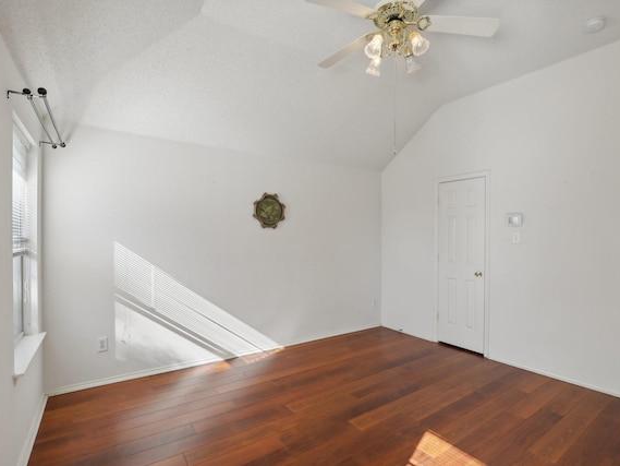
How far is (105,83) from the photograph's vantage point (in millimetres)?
2543

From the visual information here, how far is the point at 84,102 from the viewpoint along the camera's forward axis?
104 inches

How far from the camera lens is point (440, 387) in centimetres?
281

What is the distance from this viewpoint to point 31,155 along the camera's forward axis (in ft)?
8.41

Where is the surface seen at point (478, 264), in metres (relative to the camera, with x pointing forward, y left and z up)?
(3.60, -1.90, -0.35)

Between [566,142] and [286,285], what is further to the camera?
[286,285]

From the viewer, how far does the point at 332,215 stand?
4377 mm

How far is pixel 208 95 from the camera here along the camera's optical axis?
289cm

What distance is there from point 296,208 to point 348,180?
36.4 inches

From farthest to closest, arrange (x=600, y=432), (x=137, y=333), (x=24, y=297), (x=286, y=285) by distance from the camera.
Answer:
(x=286, y=285)
(x=137, y=333)
(x=24, y=297)
(x=600, y=432)

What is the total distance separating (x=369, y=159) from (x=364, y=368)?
8.85 feet

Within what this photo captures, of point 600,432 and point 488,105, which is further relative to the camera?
point 488,105

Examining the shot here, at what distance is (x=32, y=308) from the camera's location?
101 inches

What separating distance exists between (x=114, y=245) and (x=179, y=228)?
567 mm

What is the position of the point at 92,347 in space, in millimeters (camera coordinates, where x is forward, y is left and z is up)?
(2885, 1906, -1002)

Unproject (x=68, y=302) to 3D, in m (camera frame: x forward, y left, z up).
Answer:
(2.79, 2.04, -0.59)

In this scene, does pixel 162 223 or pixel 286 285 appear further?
pixel 286 285

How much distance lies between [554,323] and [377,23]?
304 centimetres

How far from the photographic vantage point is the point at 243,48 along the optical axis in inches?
100

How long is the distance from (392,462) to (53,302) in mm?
2842

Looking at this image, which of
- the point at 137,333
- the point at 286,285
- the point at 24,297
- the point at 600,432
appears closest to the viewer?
the point at 600,432

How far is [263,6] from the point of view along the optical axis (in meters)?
2.22

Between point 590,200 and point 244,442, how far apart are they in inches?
134
